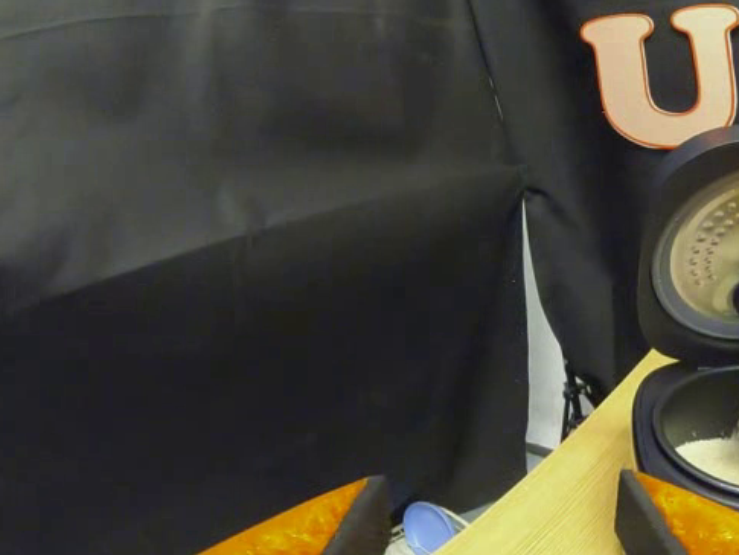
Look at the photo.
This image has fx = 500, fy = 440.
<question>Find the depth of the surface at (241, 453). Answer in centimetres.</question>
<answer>70.2 centimetres</answer>
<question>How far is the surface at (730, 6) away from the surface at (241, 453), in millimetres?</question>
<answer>1164 millimetres</answer>
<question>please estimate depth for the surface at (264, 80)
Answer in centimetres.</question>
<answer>67.1 centimetres</answer>
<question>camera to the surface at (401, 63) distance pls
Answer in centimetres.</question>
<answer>85.0 centimetres</answer>
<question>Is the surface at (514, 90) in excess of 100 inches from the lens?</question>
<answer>Nope</answer>
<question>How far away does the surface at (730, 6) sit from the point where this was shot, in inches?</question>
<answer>20.9 inches</answer>
